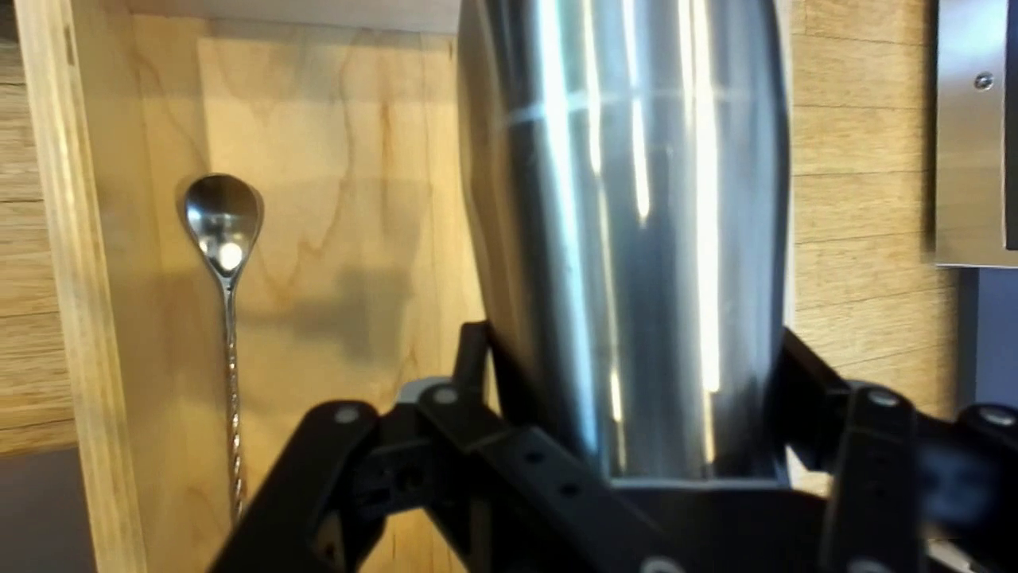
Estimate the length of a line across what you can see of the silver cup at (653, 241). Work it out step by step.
Real size ≈ 7.4 cm
Endpoints: (474, 241), (785, 241)
Size in pixels = 785 - 474 = 311 px
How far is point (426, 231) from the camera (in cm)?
27.8
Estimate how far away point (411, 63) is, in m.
0.270
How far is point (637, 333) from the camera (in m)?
0.127
